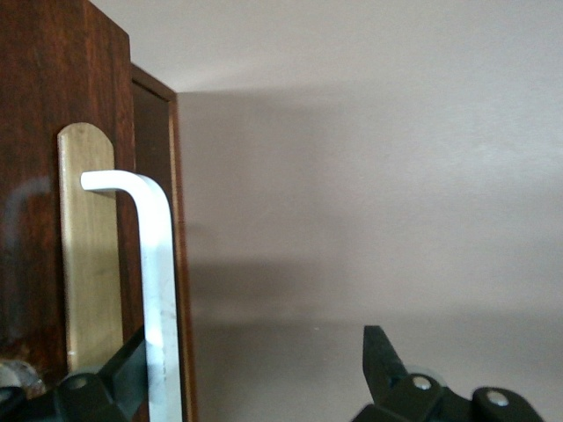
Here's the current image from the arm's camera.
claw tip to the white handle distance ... 3 inches
